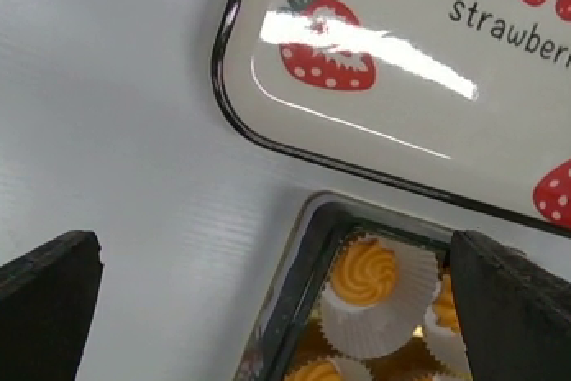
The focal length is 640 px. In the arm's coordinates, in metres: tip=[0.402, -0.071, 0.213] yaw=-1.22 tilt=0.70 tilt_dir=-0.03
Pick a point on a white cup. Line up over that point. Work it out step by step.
White cup: pixel (379, 319)
Spot straight below the gripper: (173, 115)
Error right in the picture ≈ 0.115 m
Error up in the picture ≈ -0.129 m
Picture right, in the arm's axes = (cos(yaw), sin(yaw)) = (cos(-1.22), sin(-1.22)) = (0.344, -0.939)
Picture up, in the arm's axes = (-sin(yaw), cos(yaw)) = (0.939, 0.344)
Move = error right × picture right + error up × picture up = 0.115 × (0.344, -0.939) + (-0.129) × (0.939, 0.344) = (-0.082, -0.152) m
Target = tip + move = (0.402, -0.071) + (-0.082, -0.152) = (0.320, -0.223) m
Distance to move = √((-0.082)² + (-0.152)²) = 0.173 m
Lined up already (within 0.02 m)? 0.173 ≥ 0.02, so no
